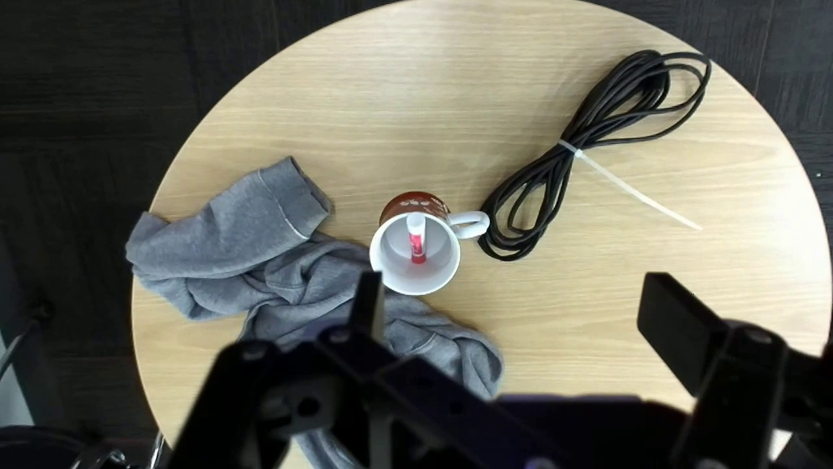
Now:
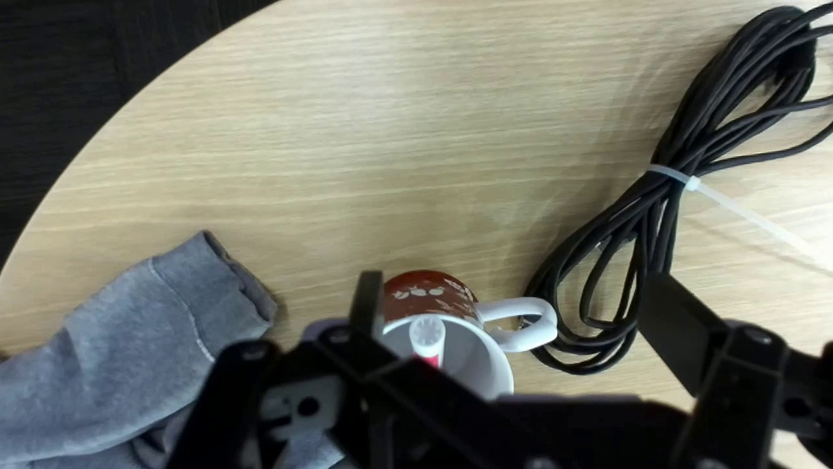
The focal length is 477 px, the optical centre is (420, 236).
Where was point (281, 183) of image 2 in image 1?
[337, 131]
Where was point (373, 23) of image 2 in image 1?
[400, 37]
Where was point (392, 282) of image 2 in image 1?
[400, 196]
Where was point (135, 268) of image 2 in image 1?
[250, 175]
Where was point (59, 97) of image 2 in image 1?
[129, 27]
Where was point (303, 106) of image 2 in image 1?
[354, 85]
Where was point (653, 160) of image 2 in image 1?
[561, 136]
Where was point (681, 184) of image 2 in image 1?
[572, 153]
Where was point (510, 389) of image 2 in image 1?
[460, 260]
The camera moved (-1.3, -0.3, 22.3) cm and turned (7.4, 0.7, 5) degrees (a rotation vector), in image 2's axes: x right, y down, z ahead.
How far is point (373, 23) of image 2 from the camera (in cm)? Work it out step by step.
Same point in image 1: (400, 37)
Lens distortion: small
Corrected for the turn = (400, 37) rotated by (-7.4, -0.7, -5) degrees = (381, 108)
Shift in y = 108 - 23 = 85 px
Pixels from centre = 108 - 236 = -128 px
Depth = (focal length · move down - pixels from centre · move ahead) / shift = (477 · (-0.3) - (-128) · 22.3) / 85 = (-143.1 - (-2854.4)) / 85 = 2711.3 / 85 = 31.9 cm
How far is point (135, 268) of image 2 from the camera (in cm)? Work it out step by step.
Same point in image 1: (250, 175)
Lens distortion: small
Corrected for the turn = (250, 175) rotated by (-7.4, -0.7, -5) degrees = (242, 252)
Shift in x = 242 - 135 = 107 px
Pixels from centre = 242 - 420 = -178 px
Depth = (focal length · move right - pixels from centre · move ahead) / shift = (477 · (-1.3) - (-178) · 22.3) / 107 = (-620.1 - (-3969.4)) / 107 = 3349.3 / 107 = 31.3 cm
